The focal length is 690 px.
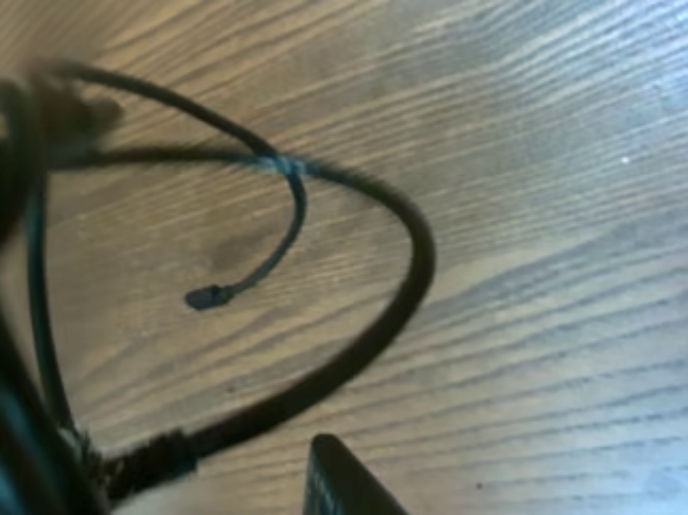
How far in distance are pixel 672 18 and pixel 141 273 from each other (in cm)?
27.5

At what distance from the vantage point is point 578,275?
277 mm

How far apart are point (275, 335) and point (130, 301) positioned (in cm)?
10.0

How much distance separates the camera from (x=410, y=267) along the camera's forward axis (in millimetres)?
307

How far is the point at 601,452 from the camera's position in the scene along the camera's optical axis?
28.6 centimetres

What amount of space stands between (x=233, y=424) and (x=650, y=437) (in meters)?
0.194

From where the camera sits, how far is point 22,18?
39.0 centimetres

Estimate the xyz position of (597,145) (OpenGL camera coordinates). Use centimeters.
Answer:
(8.8, 4.0, -26.5)

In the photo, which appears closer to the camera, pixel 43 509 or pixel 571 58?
pixel 43 509

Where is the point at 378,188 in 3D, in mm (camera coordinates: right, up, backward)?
(13, 30, -306)

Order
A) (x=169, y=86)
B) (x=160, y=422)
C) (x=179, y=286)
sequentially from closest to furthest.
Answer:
(x=169, y=86) → (x=179, y=286) → (x=160, y=422)

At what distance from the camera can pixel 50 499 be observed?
6.9 cm

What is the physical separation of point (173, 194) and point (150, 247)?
0.036 m

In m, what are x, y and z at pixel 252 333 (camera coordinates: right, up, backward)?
(-0.048, -0.038, -0.354)

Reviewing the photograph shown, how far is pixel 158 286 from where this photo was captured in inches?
14.91

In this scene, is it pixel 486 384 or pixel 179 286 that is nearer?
pixel 486 384

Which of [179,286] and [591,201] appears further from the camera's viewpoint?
[179,286]

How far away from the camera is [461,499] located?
1.042 feet

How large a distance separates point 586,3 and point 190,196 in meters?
0.200

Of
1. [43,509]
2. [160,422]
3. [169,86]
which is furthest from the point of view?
[160,422]

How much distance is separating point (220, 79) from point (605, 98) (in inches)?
6.69

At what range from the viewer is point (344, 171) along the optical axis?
1.022ft

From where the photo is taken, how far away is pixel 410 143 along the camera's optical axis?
11.62 inches
